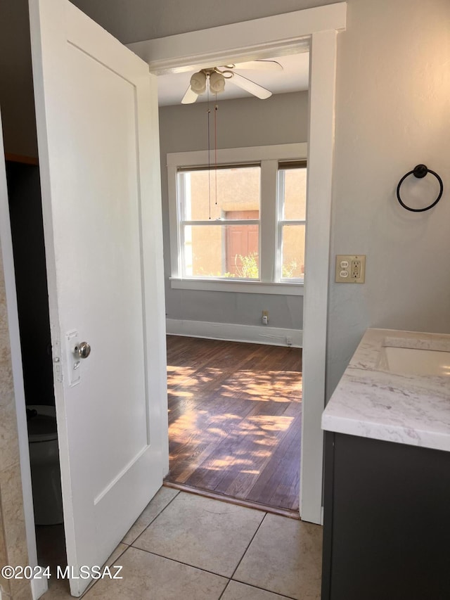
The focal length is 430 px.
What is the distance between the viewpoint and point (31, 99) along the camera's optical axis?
2037mm

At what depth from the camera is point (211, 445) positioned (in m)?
2.66

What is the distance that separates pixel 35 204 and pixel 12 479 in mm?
1291

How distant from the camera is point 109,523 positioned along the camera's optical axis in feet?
5.64

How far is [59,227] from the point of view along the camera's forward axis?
1353 mm

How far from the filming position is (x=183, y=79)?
4004 millimetres

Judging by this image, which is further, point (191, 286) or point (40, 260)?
point (191, 286)

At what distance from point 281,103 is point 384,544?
4393mm

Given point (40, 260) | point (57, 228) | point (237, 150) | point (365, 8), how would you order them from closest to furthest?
point (57, 228)
point (365, 8)
point (40, 260)
point (237, 150)

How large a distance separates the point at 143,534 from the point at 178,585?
0.33m

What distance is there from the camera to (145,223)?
1921 millimetres

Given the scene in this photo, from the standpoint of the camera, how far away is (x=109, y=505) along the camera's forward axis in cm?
172

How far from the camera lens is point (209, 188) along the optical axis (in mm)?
5055

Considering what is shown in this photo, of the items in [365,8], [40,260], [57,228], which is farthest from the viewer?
[40,260]

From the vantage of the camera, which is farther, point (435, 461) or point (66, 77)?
point (66, 77)

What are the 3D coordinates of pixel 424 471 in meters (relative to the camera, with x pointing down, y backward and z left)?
(0.37, -0.92, -0.42)

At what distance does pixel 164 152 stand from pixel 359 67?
3771 mm

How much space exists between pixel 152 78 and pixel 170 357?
2988 mm

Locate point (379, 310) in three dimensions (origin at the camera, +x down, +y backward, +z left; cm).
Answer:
(4, -178, -64)

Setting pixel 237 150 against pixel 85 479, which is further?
pixel 237 150

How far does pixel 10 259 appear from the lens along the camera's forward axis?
140 cm

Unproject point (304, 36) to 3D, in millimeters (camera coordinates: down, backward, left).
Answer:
(-1039, -1694, -312)

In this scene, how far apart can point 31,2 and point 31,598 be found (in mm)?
1922
